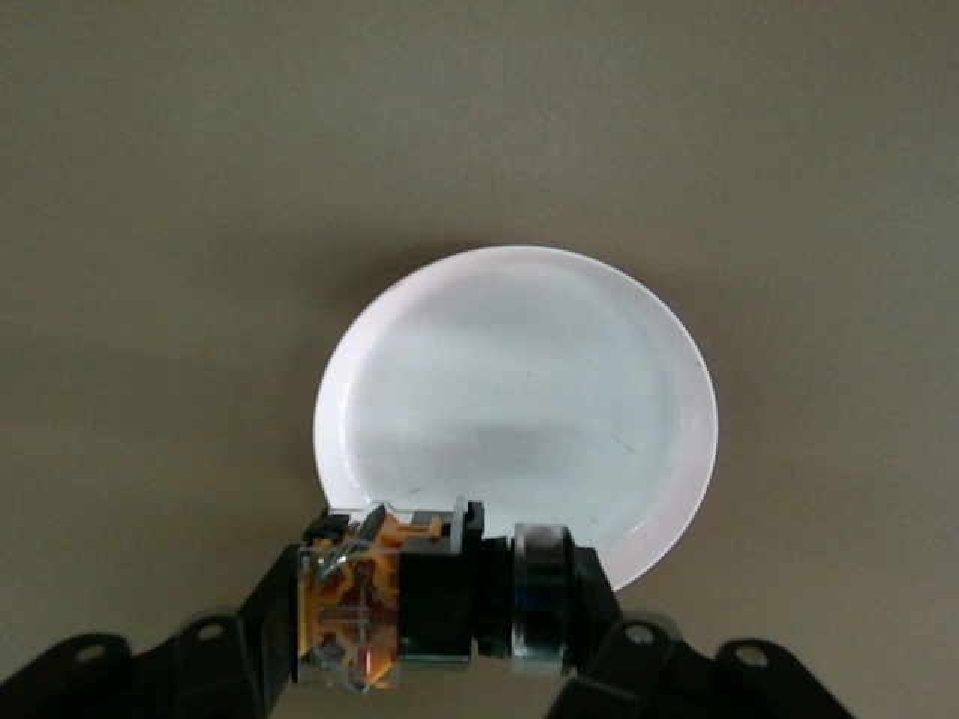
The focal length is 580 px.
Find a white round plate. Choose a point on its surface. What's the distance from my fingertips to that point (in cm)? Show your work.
Where the fingertips would meet: at (445, 573), depth: about 16.4 cm
White round plate: at (520, 381), depth: about 27.5 cm
Ahead = object depth - fingertip depth = 27.5 - 16.4 = 11.1 cm
Right of the fingertips: about 2.9 cm
Down from the fingertips: about -5.1 cm
Straight-line distance = sqrt(ahead^2 + right^2 + down^2) = sqrt(11.1^2 + 2.9^2 + (-5.1)^2) = 12.6 cm
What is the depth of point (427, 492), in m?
0.292
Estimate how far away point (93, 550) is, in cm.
30.5
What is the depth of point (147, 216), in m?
0.257
